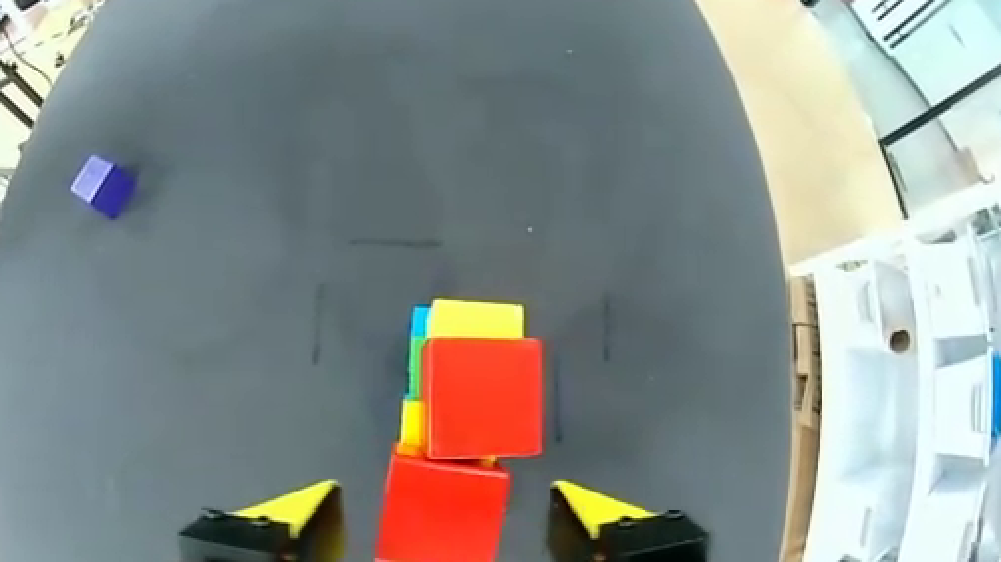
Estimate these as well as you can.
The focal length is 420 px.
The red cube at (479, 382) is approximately 1.2 inches in width.
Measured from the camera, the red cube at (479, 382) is 4.1 inches away.
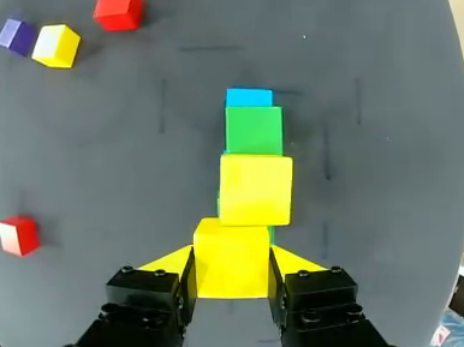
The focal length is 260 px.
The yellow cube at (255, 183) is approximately 1.2 inches in width.
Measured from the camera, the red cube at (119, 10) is 6.1 inches away.
